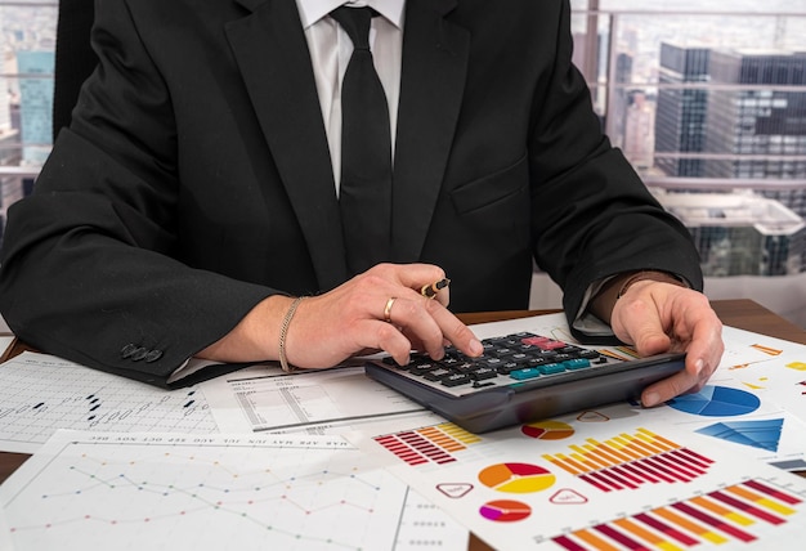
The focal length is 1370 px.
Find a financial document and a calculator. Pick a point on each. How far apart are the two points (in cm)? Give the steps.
Financial document: pixel (304, 402), depth: about 118.6 cm
Calculator: pixel (522, 379), depth: about 113.5 cm
Difference across the image: about 18.5 cm
Depth difference = 118.6 - 113.5 = 5.1 cm
Total distance = sqrt(difference across the image^2 + depth difference^2) = sqrt(18.5^2 + 5.1^2) = 19.2 cm
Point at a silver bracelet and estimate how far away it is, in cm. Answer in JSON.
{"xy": [286, 334], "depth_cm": 125.3}
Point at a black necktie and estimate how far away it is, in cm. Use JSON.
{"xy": [365, 151], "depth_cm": 157.5}
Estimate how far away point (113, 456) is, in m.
1.065
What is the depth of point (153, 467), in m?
1.044
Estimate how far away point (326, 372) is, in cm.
127.0
